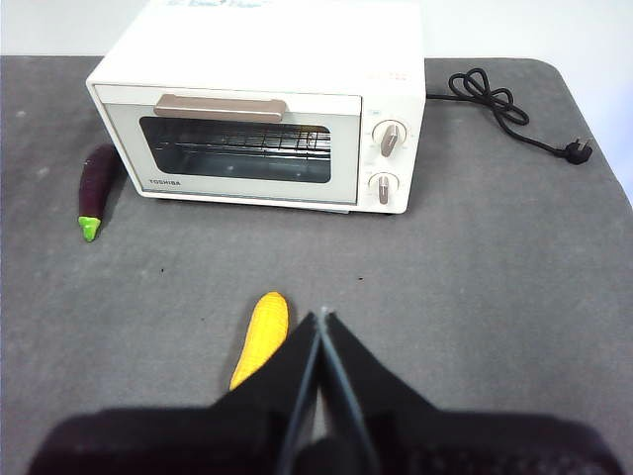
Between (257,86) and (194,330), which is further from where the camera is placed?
(194,330)

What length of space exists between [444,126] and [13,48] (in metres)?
0.86

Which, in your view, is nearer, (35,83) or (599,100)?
(35,83)

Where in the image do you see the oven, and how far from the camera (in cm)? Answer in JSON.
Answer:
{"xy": [267, 110], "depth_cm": 45.4}

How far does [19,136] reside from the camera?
730 mm

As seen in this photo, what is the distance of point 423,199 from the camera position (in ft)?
2.09

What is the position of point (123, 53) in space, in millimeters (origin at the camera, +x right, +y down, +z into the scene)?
(-226, -204, 503)

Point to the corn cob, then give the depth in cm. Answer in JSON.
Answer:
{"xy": [260, 337], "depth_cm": 45.2}

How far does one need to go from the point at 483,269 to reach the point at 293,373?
1.674ft

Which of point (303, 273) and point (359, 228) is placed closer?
point (303, 273)

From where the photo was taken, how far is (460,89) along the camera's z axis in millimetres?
801

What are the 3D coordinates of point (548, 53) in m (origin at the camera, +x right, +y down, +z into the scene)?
(0.433, -0.352, 0.866)

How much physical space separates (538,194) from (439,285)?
0.748 feet

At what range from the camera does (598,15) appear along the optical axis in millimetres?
799

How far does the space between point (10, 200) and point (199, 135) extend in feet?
1.02

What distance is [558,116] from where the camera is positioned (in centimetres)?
76.2

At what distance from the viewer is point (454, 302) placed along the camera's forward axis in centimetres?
52.8

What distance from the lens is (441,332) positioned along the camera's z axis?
0.50m

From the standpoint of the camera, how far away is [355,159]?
521mm

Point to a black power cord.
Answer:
(509, 114)
